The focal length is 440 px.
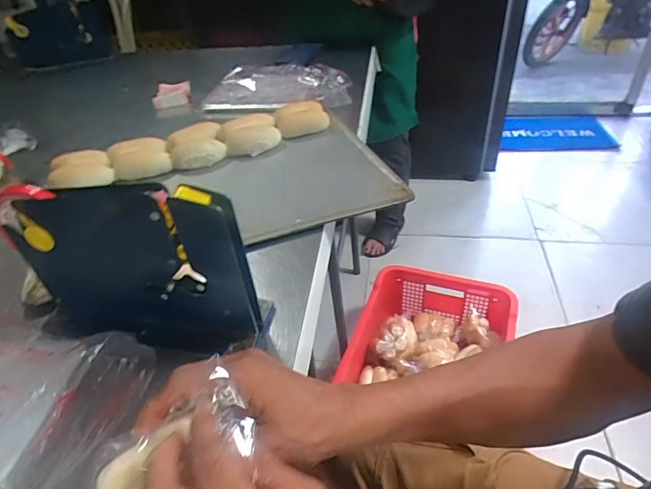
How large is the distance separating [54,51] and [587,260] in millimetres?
1698

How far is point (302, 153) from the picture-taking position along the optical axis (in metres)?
0.686

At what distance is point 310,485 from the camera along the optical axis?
242 mm

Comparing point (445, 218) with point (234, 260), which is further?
point (445, 218)

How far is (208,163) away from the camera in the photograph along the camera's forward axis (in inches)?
25.07

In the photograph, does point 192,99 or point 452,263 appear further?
point 452,263

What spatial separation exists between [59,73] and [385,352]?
105.4 centimetres

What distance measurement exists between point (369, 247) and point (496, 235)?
0.461 meters

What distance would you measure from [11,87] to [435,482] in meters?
1.266

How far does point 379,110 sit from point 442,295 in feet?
1.727

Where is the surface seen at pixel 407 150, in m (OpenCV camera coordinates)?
(0.253, -0.290, 1.348)

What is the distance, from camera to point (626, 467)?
489mm

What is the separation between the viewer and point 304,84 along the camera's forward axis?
2.706 feet

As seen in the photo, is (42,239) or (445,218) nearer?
(42,239)

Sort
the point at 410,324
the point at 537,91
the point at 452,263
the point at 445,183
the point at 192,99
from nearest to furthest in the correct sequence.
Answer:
the point at 192,99, the point at 410,324, the point at 452,263, the point at 445,183, the point at 537,91

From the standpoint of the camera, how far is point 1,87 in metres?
1.085

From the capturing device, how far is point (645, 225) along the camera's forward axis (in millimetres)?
1521

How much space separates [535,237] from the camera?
153.4cm

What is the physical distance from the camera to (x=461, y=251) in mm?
1568

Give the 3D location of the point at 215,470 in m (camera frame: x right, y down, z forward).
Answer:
(-0.057, 0.117, 0.228)

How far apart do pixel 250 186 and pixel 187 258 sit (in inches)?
13.28

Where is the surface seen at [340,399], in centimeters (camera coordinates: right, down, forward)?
(1.1, 10.9, 30.7)

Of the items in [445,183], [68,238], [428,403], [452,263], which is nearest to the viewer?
[428,403]
